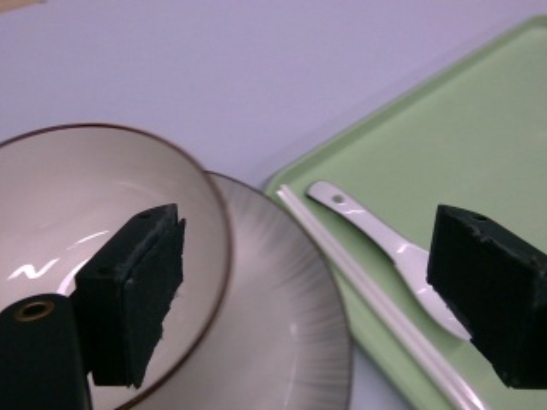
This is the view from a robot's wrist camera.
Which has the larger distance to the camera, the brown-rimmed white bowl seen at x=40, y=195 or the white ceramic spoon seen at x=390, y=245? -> white ceramic spoon
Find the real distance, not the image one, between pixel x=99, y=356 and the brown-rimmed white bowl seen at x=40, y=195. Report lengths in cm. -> 12.2
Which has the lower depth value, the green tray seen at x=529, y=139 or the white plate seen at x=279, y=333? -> white plate
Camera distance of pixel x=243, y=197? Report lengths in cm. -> 20.2
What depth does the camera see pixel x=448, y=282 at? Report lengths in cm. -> 9.0
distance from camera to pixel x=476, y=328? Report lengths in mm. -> 81
